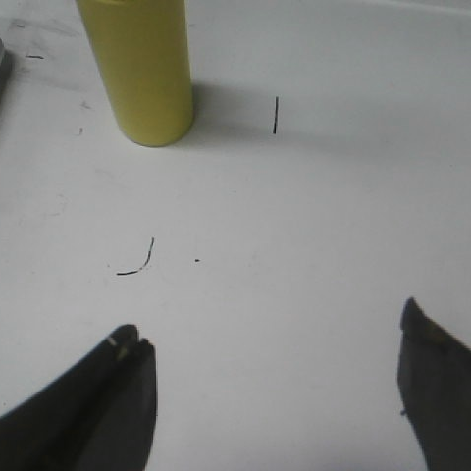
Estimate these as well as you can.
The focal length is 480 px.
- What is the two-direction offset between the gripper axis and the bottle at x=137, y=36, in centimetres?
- It's 7.9 cm left and 7.4 cm up.
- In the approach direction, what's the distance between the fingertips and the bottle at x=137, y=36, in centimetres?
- About 20.7 cm.
